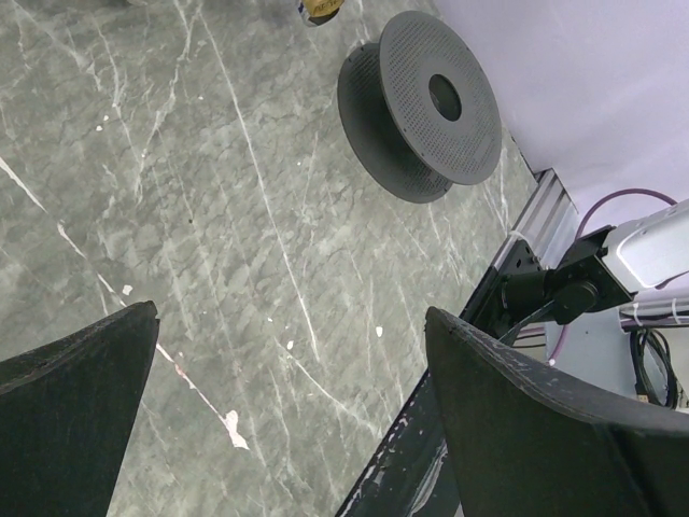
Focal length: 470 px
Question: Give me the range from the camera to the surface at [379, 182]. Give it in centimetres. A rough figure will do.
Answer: 51 cm.

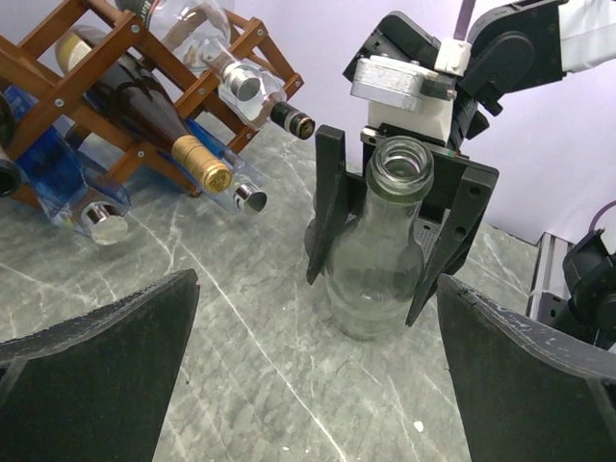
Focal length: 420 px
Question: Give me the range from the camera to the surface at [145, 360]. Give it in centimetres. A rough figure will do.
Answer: 11 cm.

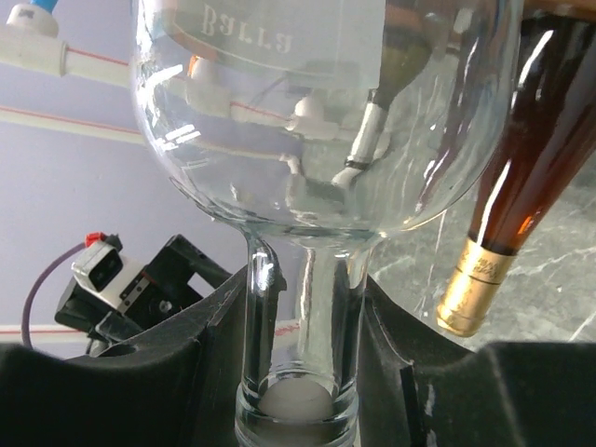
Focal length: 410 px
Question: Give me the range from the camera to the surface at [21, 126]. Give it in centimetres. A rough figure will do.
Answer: 75 cm.

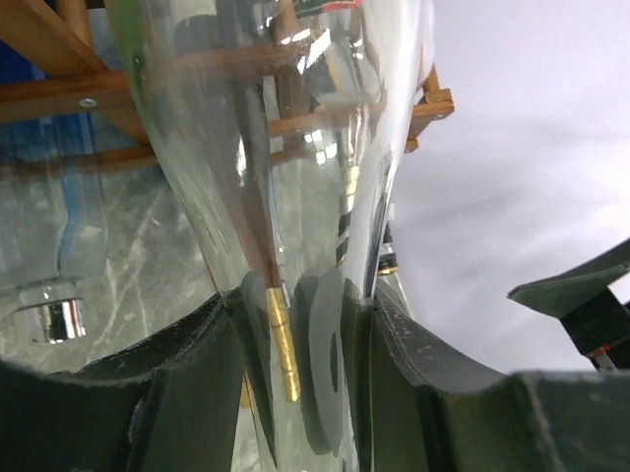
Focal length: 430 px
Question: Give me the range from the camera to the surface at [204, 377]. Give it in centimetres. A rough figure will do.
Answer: 8 cm.

